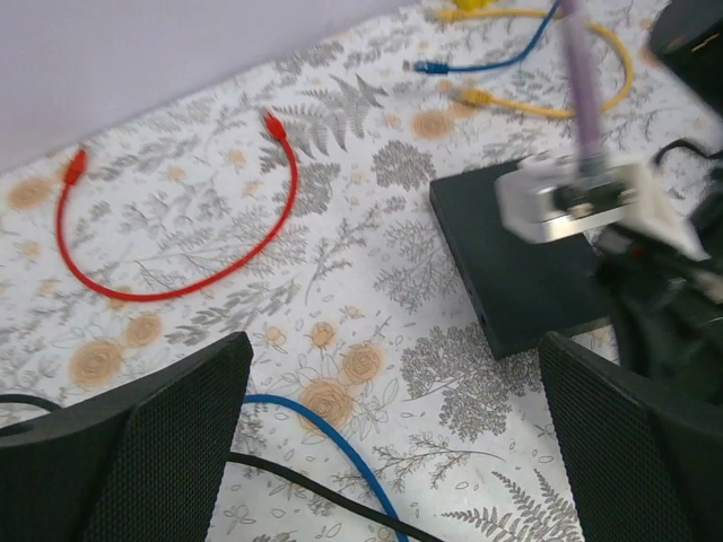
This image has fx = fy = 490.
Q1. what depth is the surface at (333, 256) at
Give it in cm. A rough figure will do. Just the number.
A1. 41

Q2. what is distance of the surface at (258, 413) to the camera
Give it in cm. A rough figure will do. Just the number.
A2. 35

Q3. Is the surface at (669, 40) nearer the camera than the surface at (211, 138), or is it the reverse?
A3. surface at (669, 40)

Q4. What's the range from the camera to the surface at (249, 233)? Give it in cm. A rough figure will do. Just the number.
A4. 43

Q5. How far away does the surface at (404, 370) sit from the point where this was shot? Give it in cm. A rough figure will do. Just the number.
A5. 36

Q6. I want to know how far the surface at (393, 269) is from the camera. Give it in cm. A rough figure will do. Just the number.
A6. 40

